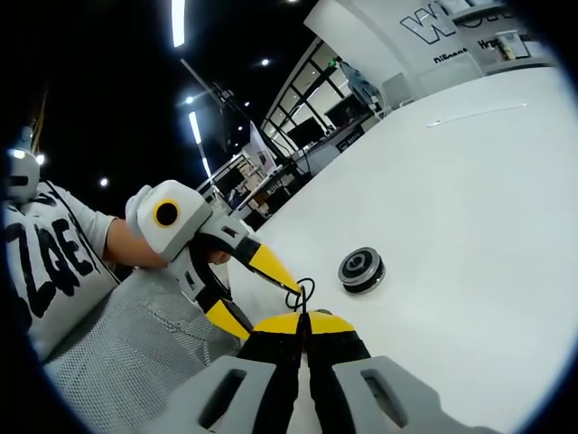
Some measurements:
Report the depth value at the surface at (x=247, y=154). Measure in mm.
4991 millimeters.

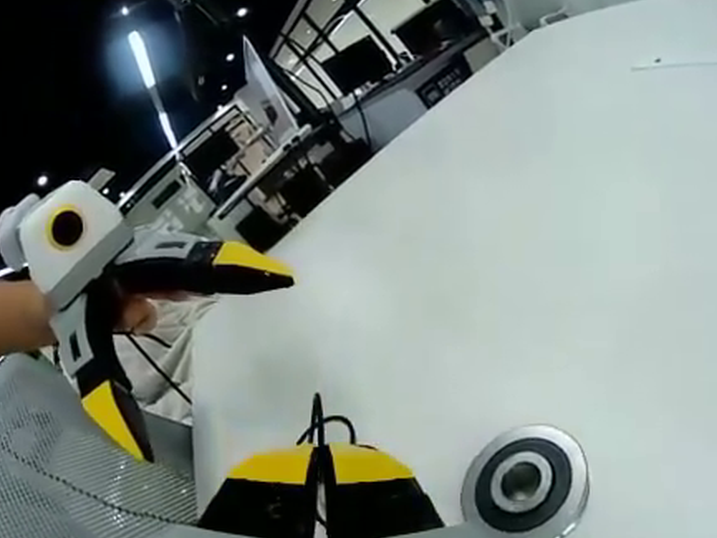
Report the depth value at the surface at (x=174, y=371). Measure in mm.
713 millimeters.

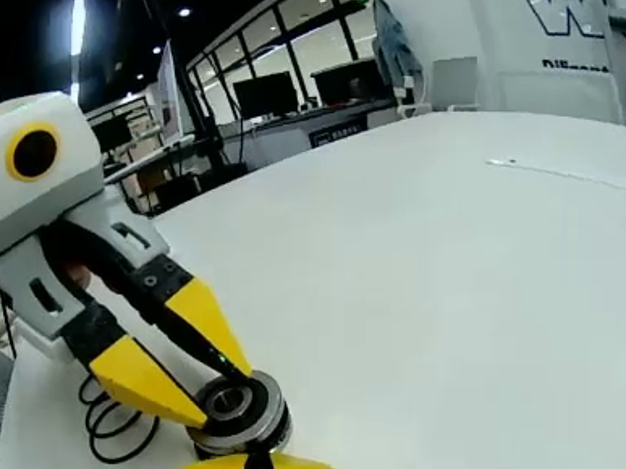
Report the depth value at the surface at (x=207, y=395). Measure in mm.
127 millimeters.

